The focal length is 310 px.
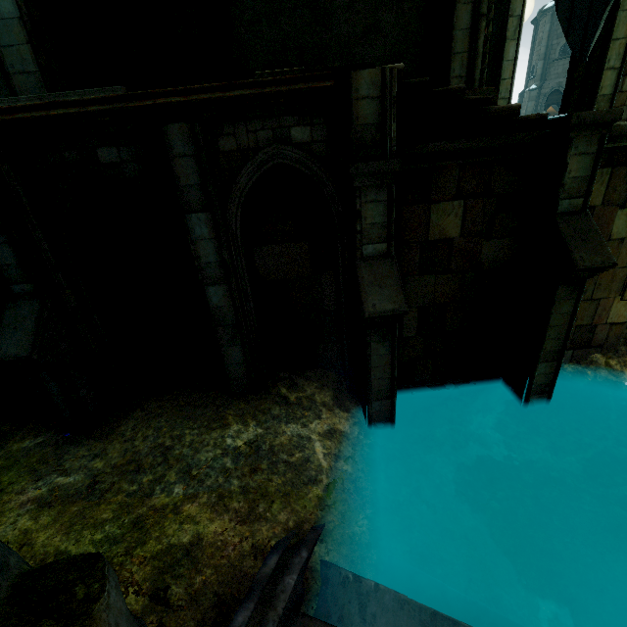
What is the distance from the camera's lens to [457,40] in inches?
255

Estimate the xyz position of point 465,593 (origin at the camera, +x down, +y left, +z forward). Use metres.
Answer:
(3.84, -2.09, 4.30)

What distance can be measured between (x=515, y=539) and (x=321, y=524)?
3024 mm

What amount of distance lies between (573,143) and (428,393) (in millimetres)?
5373

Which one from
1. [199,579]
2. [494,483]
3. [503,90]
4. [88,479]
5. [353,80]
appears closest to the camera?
[199,579]

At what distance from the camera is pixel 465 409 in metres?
7.06

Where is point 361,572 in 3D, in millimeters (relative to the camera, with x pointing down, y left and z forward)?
(3600, -674, 4355)

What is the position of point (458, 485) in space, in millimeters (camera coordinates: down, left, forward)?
(3115, -2618, 5680)

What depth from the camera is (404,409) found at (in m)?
7.17

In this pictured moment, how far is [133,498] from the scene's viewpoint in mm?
4730

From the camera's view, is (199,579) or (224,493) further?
(224,493)

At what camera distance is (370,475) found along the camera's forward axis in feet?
18.5

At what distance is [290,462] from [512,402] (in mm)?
5195

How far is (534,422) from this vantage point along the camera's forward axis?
659 centimetres

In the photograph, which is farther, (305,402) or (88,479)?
(305,402)

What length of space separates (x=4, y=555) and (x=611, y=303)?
10.3 m

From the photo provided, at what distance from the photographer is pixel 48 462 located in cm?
541

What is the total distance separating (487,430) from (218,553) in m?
5.51

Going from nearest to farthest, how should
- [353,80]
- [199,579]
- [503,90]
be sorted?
[199,579], [353,80], [503,90]

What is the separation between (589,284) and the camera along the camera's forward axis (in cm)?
669

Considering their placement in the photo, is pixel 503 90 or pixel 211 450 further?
pixel 503 90

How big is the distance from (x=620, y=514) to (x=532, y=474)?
119 centimetres

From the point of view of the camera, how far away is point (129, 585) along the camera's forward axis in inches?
146
